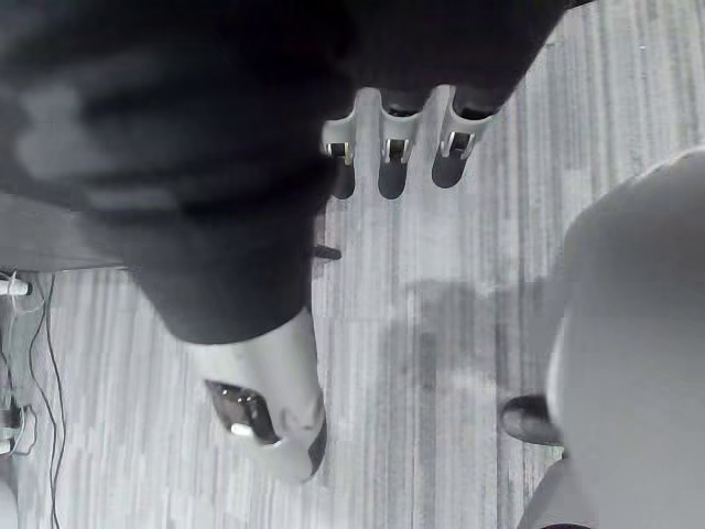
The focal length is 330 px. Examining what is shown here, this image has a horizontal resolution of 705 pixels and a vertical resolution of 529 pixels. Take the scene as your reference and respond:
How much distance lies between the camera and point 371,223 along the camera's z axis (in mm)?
760

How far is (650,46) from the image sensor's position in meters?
0.574

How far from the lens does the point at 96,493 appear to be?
3.426 feet

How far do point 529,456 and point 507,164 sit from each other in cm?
52.6

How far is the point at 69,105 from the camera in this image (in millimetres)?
48

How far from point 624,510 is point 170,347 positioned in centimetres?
108.1

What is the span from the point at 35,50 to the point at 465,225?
68.4cm

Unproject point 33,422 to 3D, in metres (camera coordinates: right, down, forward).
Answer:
(-1.227, 0.584, 1.295)

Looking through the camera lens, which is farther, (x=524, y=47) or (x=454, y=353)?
(x=454, y=353)

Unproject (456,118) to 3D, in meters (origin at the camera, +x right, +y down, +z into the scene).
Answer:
(0.035, -0.048, 0.102)

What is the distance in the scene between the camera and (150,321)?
3.501 feet

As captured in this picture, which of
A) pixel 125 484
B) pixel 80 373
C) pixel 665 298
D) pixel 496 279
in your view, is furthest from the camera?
pixel 80 373

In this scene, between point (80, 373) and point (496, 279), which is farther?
point (80, 373)

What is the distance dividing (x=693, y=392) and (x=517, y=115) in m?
0.683

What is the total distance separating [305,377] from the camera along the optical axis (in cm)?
6.2

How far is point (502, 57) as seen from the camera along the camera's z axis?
0.061 metres

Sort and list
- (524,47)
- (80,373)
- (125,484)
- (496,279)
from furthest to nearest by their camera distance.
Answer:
(80,373), (125,484), (496,279), (524,47)

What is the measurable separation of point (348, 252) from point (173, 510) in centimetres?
83.6

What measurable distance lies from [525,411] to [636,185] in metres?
0.497

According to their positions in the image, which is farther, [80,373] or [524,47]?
[80,373]

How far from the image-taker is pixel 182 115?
3.8 cm

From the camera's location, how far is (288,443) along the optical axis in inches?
2.47

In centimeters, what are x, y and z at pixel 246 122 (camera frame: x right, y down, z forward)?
(-1.2, -1.9, 4.1)
